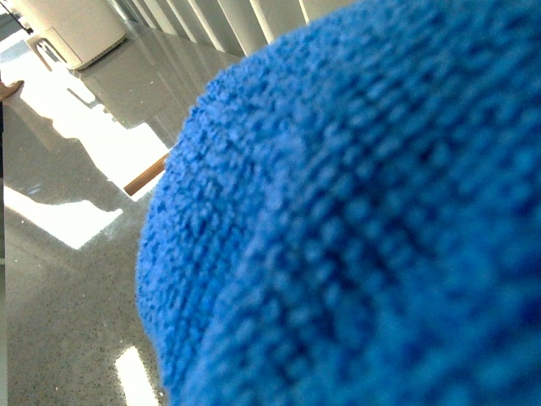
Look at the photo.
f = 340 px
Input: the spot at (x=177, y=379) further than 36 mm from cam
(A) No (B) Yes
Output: (B) Yes
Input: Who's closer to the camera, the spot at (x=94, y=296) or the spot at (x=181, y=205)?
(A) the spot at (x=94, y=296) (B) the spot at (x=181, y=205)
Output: (B) the spot at (x=181, y=205)
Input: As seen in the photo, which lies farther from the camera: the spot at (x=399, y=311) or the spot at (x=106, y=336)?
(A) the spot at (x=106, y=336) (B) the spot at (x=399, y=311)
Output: (A) the spot at (x=106, y=336)
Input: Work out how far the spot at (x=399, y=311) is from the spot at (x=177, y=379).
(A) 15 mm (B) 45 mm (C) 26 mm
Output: (B) 45 mm
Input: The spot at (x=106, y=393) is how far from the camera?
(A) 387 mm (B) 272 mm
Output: (A) 387 mm
